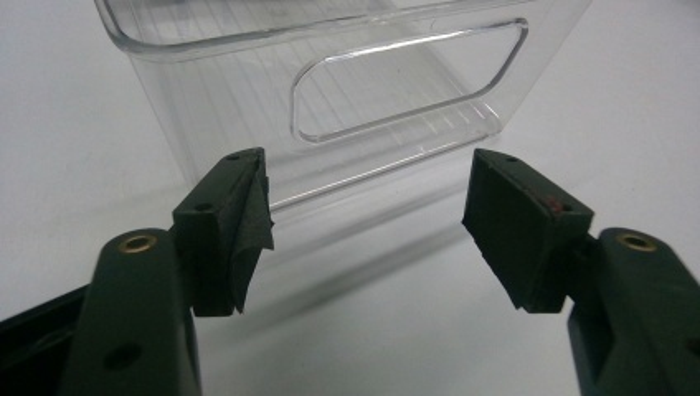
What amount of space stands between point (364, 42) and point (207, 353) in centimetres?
10.9

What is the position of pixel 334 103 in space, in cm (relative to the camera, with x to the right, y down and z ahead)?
(-0.8, -4.9, 18.4)

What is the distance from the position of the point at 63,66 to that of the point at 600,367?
0.235 meters

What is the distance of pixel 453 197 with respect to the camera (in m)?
0.165

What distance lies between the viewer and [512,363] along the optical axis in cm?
12.9

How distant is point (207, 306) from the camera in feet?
0.263

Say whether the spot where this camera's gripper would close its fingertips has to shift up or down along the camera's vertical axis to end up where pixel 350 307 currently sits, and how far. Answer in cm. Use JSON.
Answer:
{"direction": "down", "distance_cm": 4.5}

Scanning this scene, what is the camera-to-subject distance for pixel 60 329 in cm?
6.4

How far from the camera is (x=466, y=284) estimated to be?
0.470ft

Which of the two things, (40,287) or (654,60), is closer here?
(40,287)

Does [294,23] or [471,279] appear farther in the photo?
[294,23]

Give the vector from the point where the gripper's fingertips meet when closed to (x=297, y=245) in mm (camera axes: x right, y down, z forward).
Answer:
(-25, 23, 34)

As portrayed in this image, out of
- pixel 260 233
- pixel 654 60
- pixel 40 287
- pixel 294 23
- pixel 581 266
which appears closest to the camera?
pixel 581 266

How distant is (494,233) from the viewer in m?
0.095

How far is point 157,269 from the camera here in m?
0.066

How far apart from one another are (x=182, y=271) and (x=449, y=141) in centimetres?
14.4

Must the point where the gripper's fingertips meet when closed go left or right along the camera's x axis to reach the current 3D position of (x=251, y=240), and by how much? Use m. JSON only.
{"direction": "left", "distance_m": 0.030}

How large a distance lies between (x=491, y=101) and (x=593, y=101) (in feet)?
0.237

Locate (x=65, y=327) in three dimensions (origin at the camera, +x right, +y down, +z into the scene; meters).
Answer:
(-0.052, 0.023, 0.065)

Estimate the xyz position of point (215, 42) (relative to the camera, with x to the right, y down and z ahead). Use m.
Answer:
(-0.028, -0.032, 0.073)

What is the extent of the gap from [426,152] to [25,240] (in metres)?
0.165

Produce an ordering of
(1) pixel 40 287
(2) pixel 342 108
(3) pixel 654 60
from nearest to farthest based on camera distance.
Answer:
(1) pixel 40 287, (2) pixel 342 108, (3) pixel 654 60

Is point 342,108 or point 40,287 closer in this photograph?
point 40,287

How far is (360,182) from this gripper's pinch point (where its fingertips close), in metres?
0.053

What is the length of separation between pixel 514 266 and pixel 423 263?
0.198 ft

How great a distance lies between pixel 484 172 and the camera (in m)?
0.098

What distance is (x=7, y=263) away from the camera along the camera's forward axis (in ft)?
0.402
